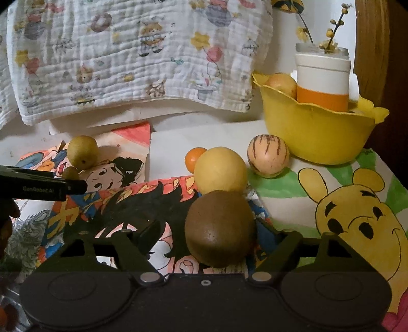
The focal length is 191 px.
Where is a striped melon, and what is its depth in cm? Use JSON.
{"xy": [268, 156], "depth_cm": 20.8}
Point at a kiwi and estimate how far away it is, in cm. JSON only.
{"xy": [219, 227], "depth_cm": 13.5}
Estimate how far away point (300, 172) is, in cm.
24.0
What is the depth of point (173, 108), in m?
0.33
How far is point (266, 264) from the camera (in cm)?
6.3
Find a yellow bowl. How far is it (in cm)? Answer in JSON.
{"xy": [313, 133], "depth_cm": 19.9}
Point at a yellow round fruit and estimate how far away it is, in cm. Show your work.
Pixel: (220, 170)
Edge pixels: (193, 171), (246, 168)
Size in pixels = √((246 − 193)² + (171 − 168)²) = 53 px
True size ≈ 5.3 cm
Depth = focal length × true size / size in pixels = 191 × 5.3 / 53 = 19.1 cm
